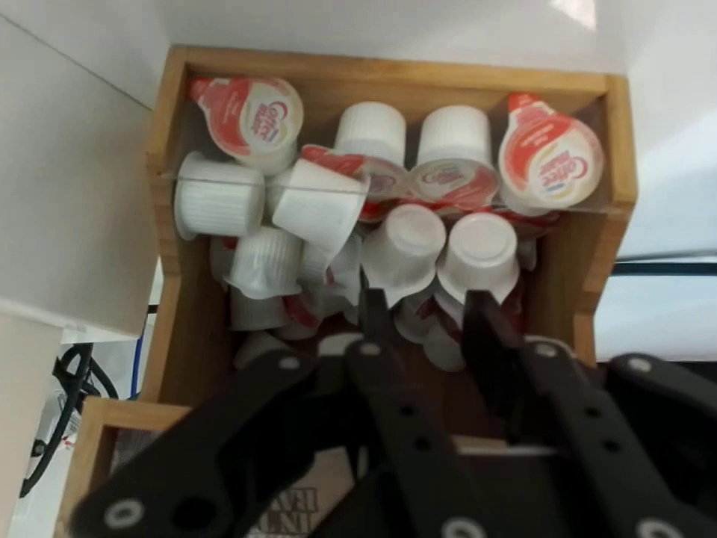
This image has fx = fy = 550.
- Can you tell if the point at x=11, y=301 is more than 13 centimeters away from the camera?
(1) Yes (2) No
- 1
- What's the camera depth reading for the point at x=367, y=298?
(1) 34.1 centimeters (2) 7.4 centimeters (3) 15.9 centimeters
- 3
- Work out how far the point at x=143, y=169 is from the camera's viewpoint.
(1) 23.6 centimeters (2) 38.3 centimeters (3) 62.1 centimeters (4) 14.5 centimeters
- 1
- Depth estimate for the point at x=438, y=442, please.
(1) 2.2 centimeters (2) 18.1 centimeters (3) 9.0 centimeters (4) 4.5 centimeters
- 3
